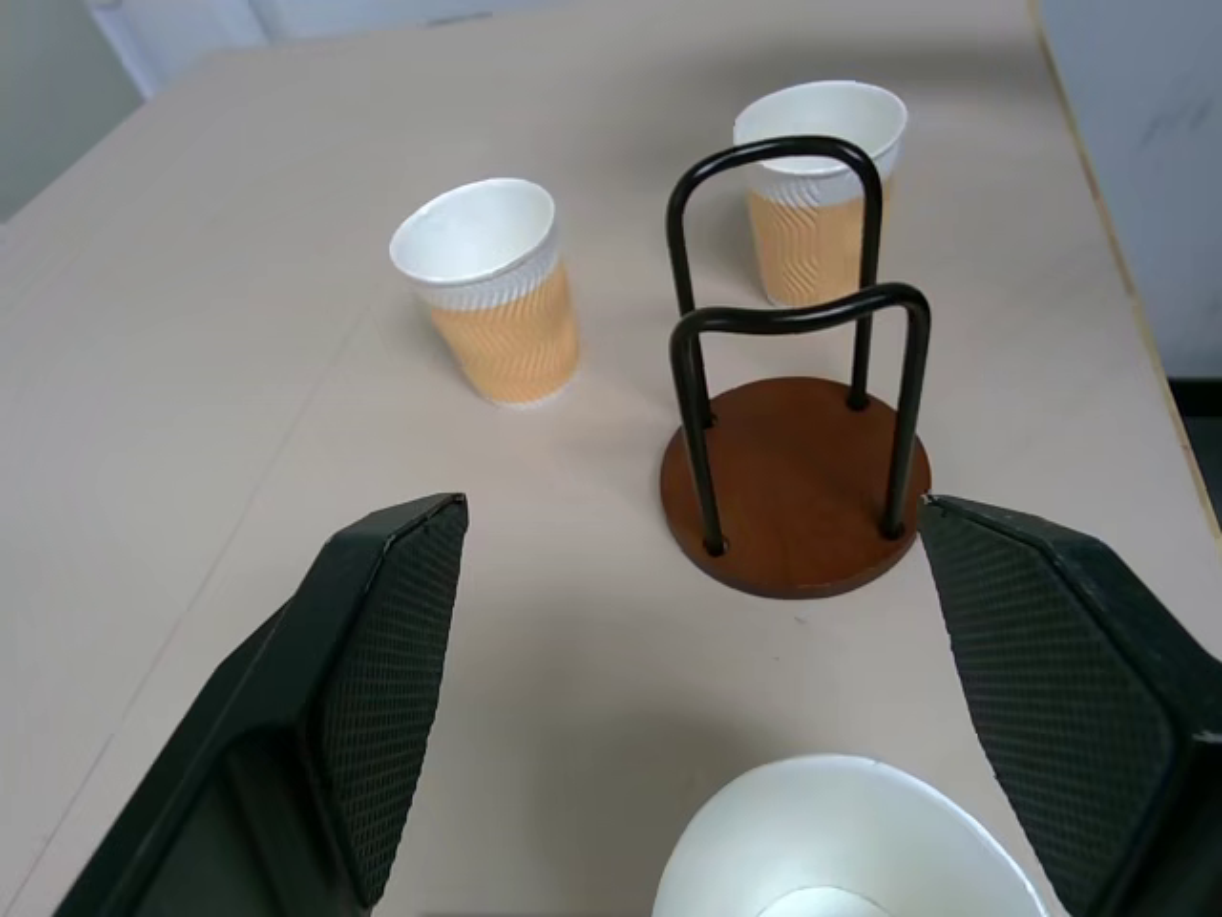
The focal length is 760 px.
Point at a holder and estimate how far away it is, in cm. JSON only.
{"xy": [804, 530], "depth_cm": 27.7}
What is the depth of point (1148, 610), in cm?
6.7
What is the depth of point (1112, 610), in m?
0.067
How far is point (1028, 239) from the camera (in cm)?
36.4
